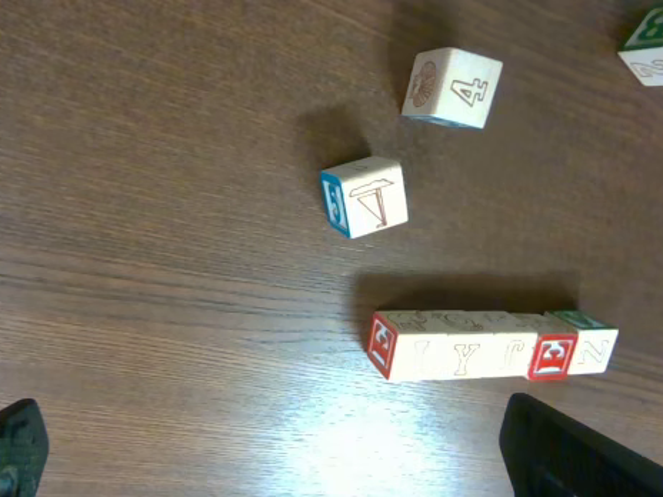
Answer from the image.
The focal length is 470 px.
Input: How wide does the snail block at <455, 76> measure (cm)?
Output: 4 centimetres
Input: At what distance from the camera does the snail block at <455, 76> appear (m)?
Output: 0.21 metres
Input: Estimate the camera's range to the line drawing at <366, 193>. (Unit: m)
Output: 0.21 metres
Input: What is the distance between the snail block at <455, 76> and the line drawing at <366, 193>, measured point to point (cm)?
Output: 7 centimetres
